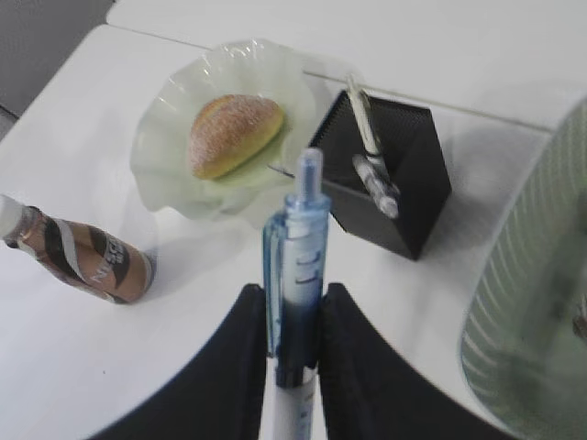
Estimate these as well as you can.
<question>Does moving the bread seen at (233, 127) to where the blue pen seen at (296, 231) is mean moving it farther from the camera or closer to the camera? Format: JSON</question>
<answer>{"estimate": "closer"}</answer>
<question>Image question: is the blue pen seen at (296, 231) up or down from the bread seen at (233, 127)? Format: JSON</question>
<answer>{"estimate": "down"}</answer>
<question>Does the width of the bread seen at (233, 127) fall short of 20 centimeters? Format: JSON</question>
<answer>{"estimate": true}</answer>
